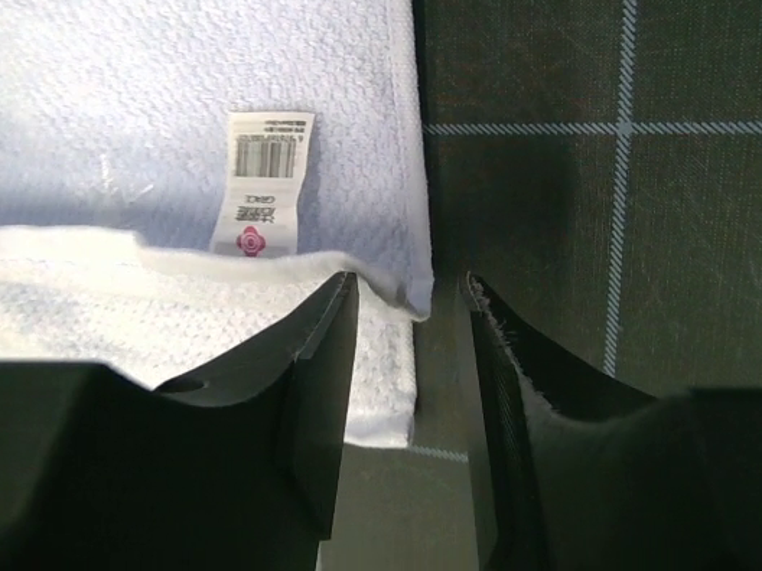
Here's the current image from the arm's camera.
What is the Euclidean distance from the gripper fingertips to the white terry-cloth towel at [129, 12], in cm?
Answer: About 12.8 cm
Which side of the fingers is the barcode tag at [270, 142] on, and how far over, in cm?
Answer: 4.2 cm to the left
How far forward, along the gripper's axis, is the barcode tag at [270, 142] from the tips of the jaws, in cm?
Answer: About 5.0 cm
